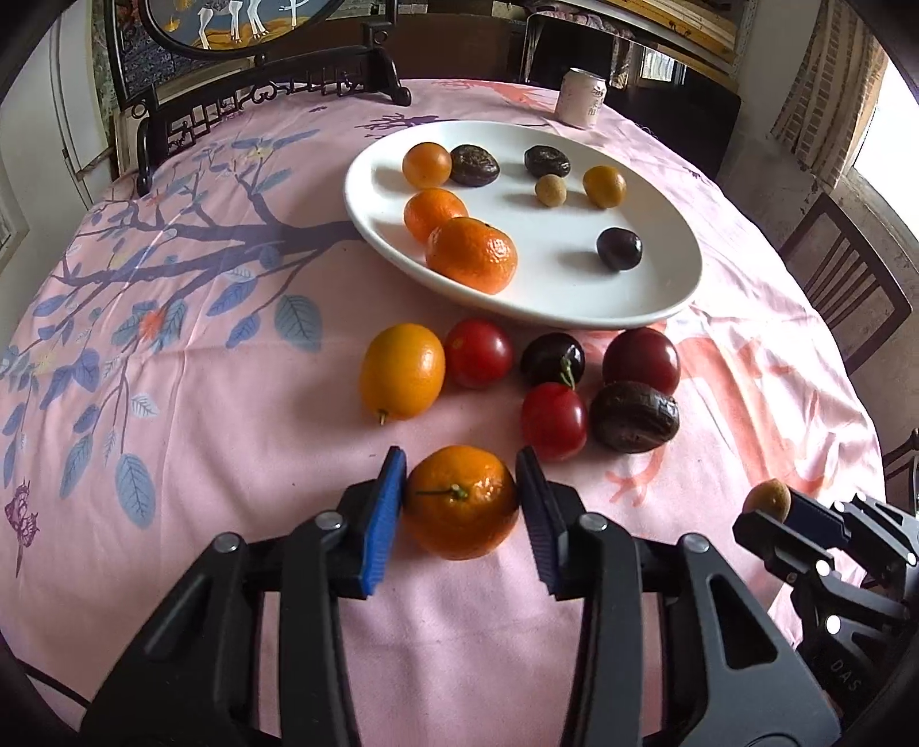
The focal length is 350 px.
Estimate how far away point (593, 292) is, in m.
0.200
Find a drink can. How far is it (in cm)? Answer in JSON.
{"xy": [582, 94], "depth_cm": 36.4}
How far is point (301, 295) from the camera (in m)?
0.184
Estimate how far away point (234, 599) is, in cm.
4.9
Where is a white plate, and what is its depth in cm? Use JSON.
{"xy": [560, 286], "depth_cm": 19.9}
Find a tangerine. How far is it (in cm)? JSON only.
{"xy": [467, 250], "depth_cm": 15.3}
